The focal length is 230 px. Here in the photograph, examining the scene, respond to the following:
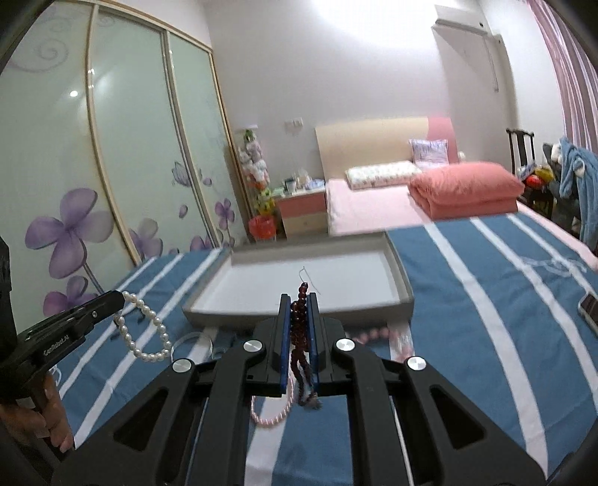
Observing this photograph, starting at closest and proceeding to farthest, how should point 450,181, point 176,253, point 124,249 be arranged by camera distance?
point 124,249, point 450,181, point 176,253

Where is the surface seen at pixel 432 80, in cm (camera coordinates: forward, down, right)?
(167.9, -171.4, 141.8)

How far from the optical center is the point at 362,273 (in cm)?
36.9

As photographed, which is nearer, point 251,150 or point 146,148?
point 146,148

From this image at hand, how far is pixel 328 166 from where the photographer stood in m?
2.19

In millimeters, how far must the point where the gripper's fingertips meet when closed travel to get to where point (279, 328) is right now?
43

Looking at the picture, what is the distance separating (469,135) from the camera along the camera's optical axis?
6.073 ft

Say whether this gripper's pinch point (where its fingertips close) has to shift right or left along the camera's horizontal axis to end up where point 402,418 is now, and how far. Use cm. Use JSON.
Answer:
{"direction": "right", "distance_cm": 3.1}

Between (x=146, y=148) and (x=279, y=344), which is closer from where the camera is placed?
(x=279, y=344)

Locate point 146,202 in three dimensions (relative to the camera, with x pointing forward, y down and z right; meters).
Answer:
(1.086, -0.226, -0.858)

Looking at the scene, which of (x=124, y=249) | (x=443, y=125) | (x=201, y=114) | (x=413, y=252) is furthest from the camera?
(x=443, y=125)

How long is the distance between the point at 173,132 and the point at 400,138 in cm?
202.2

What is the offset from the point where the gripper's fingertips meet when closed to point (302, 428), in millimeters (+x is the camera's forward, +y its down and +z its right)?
(36, 138, 2)

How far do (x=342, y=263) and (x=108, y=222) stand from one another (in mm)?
1014

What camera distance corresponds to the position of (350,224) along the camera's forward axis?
1298 millimetres

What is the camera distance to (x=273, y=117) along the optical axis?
2.10 m

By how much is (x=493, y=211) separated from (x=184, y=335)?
1.52 metres

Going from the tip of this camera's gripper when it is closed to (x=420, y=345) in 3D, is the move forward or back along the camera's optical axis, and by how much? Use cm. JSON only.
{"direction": "forward", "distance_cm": 8.8}

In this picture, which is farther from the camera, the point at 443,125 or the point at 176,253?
the point at 443,125

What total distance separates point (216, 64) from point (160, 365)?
2.75m

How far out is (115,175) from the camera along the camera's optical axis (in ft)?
2.77

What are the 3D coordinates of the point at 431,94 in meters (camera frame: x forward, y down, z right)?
(1.751, -1.560, 1.396)

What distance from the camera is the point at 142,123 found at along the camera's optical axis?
101.5 cm

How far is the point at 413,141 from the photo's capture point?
190.8 cm

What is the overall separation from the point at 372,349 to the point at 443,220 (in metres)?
1.18

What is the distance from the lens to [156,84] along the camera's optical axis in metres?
1.08

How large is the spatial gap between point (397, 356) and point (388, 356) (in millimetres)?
10
